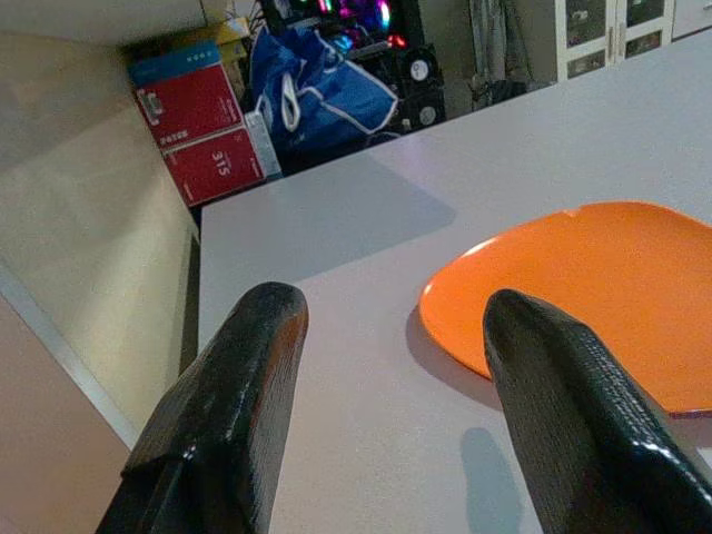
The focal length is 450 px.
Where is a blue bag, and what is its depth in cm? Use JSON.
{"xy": [319, 102], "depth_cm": 87.8}
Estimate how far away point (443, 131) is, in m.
0.802
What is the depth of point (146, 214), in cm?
57.0
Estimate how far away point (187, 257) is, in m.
0.685
